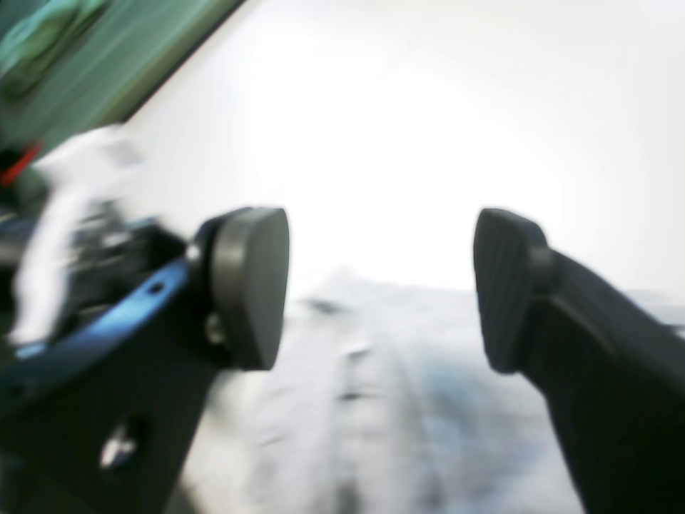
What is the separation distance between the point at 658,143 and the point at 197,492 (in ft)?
1.257

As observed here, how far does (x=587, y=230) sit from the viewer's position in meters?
0.232

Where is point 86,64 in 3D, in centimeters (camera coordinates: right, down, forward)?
(-39.3, -29.7, 63.8)

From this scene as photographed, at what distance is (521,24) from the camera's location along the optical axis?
31.7 cm

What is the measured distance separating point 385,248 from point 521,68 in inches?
7.17

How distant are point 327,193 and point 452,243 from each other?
0.393 ft

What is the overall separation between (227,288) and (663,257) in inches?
9.60

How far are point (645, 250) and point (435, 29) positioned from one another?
26.8cm

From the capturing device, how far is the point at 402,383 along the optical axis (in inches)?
9.57

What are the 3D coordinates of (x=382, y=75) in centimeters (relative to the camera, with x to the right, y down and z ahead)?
(3.8, -16.9, 36.3)

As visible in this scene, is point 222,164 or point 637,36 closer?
point 637,36

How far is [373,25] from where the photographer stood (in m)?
0.398

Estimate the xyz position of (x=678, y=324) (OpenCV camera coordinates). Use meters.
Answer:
(0.182, 0.037, 0.195)

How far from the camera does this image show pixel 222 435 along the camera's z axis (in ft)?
0.932

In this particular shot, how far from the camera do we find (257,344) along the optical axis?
0.293 ft

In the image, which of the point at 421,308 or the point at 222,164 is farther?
the point at 222,164

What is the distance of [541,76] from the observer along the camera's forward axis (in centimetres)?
28.9

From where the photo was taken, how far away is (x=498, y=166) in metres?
0.274

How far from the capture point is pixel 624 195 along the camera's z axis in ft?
0.754

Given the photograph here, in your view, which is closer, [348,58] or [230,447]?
[230,447]

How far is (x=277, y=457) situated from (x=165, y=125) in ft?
1.330
